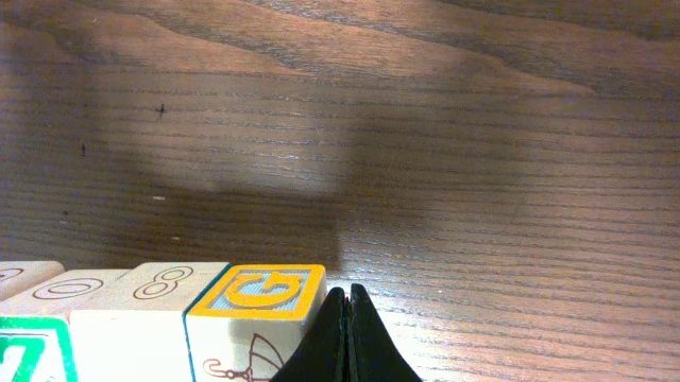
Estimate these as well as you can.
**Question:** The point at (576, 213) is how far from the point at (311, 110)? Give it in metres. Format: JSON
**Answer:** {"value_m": 0.106}

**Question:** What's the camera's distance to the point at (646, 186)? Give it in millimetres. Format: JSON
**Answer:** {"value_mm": 124}

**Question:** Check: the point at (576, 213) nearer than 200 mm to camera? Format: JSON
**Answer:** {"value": true}

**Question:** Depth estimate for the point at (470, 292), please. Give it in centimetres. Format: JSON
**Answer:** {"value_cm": 13.1}

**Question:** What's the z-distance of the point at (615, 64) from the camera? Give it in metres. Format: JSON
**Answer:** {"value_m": 0.123}

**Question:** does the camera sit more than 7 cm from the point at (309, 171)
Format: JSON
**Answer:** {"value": true}

